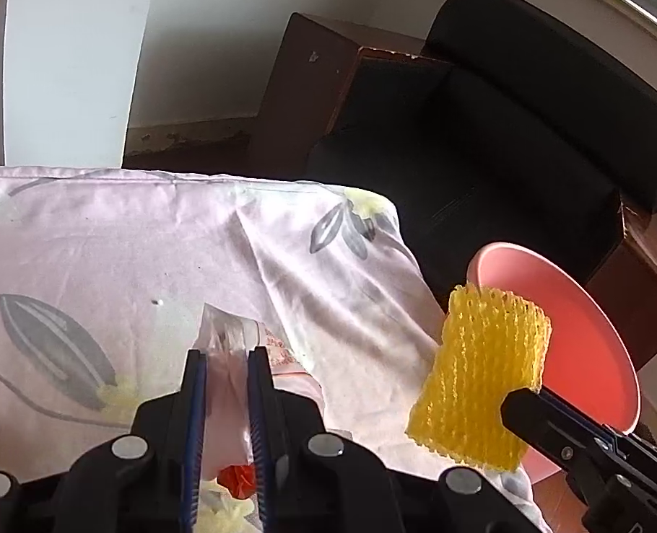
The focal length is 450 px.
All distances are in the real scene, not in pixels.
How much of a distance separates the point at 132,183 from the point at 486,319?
25.1 centimetres

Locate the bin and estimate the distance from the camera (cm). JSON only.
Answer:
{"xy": [586, 340], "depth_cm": 42.6}

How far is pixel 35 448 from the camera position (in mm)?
160

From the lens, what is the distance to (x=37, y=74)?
596 mm

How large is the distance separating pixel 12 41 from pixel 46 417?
2.209 feet

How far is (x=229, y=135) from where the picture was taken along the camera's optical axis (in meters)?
1.371

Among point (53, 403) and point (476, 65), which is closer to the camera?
point (53, 403)

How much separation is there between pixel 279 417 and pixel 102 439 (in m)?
0.141

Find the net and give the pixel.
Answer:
(481, 376)

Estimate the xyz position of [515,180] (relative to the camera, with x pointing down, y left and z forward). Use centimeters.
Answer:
(-20.5, -47.7, 103.6)

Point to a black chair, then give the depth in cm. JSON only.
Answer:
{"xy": [521, 138], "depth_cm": 102.3}

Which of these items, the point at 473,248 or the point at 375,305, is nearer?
the point at 375,305

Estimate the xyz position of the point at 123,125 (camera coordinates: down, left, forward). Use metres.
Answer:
(-0.296, 0.415, 0.817)

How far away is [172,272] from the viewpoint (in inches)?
10.79

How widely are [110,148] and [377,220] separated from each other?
0.698m

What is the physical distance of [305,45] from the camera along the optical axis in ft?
2.586

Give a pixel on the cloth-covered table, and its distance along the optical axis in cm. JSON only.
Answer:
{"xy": [16, 267], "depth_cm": 21.9}

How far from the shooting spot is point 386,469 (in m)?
0.076

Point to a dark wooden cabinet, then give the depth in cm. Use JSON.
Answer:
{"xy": [305, 87], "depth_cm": 82.4}

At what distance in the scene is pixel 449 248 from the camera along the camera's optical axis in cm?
72.5

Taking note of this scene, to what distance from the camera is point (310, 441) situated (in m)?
0.082

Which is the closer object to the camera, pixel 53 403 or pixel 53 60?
pixel 53 403
